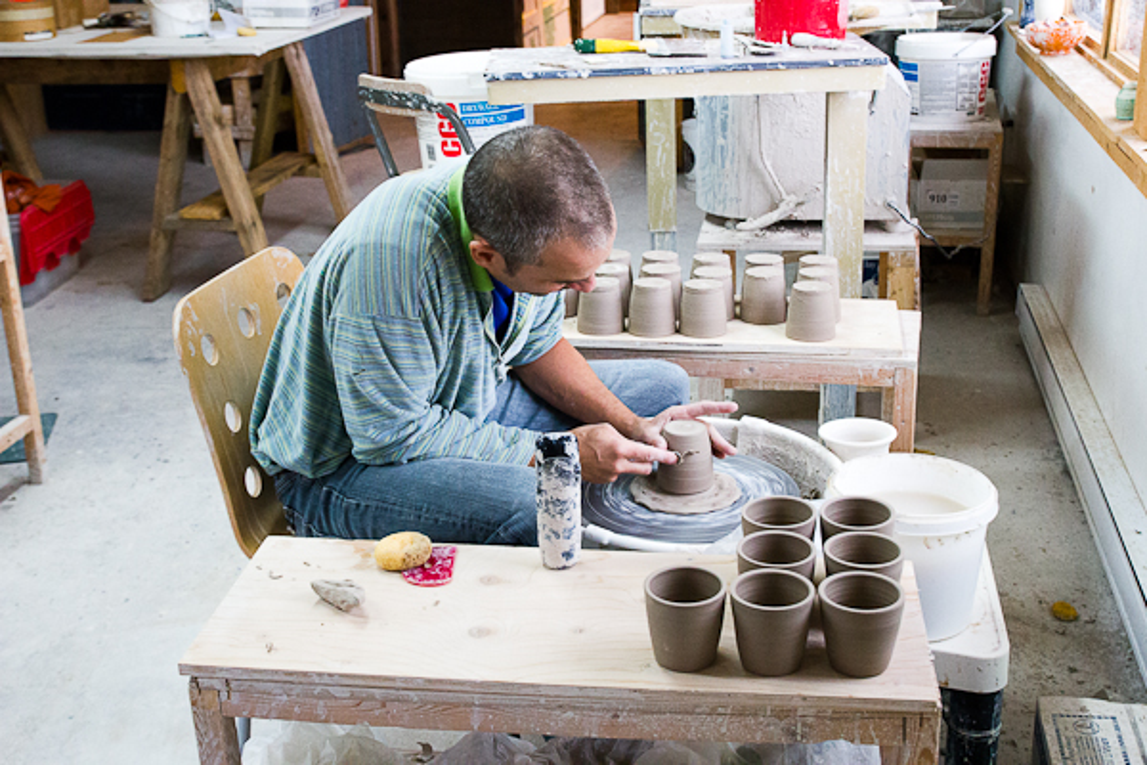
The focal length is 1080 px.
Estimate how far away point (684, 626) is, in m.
1.211
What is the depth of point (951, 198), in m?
4.027
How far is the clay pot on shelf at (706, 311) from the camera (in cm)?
232.8
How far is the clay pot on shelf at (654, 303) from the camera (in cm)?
235.4
